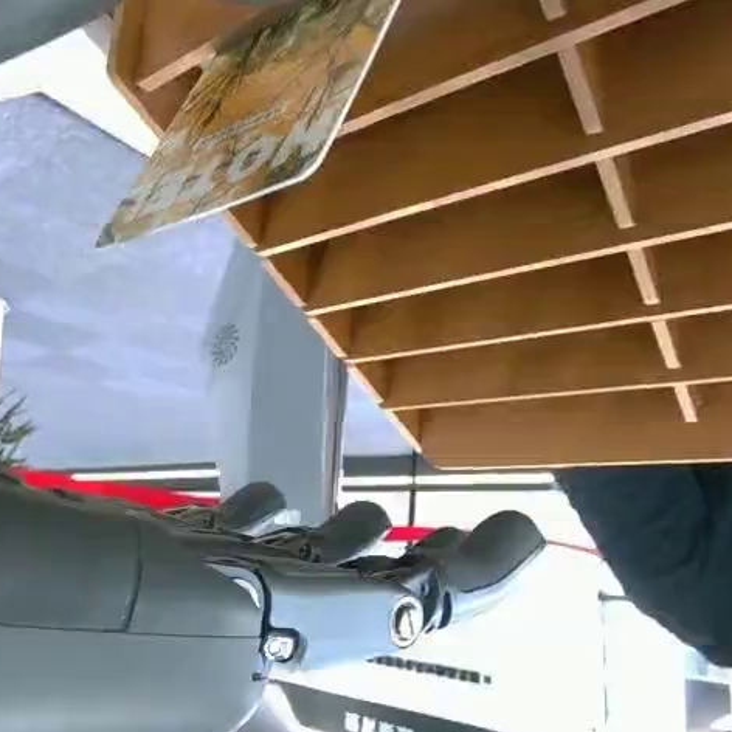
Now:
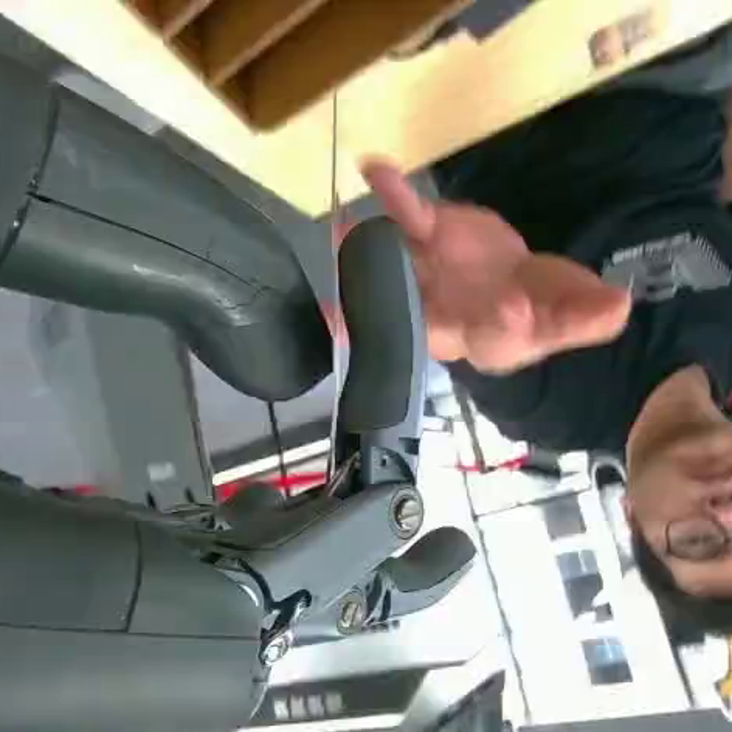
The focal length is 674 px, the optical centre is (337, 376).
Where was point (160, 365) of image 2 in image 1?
[313, 405]
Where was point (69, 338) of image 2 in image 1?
[234, 360]
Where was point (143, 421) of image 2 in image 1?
[282, 458]
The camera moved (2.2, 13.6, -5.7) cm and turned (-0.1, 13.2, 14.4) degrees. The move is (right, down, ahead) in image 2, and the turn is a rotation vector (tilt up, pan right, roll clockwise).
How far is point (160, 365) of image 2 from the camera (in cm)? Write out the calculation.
Same point in image 1: (313, 405)
Lens distortion: small
Corrected for the turn = (313, 405) rotated by (0.1, -13.2, -14.4) degrees = (163, 430)
Parallax in y = 430 - 365 = 65 px
Pixels from centre = 430 - 376 = 54 px
Depth = (focal length * move down - pixels from centre * move ahead) / parallax = (674 * 13.6 - 54 * (-5.7)) / 65 = (9166.4 - (-307.8)) / 65 = 9474.2 / 65 = 145.8 cm
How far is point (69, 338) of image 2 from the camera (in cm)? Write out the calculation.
Same point in image 1: (234, 360)
Lens distortion: small
Corrected for the turn = (234, 360) rotated by (0.1, -13.2, -14.4) degrees = (67, 406)
Parallax in y = 406 - 338 = 68 px
Pixels from centre = 406 - 376 = 30 px
Depth = (focal length * move down - pixels from centre * move ahead) / parallax = (674 * 13.6 - 30 * (-5.7)) / 68 = (9166.4 - (-171)) / 68 = 9337.4 / 68 = 137.3 cm
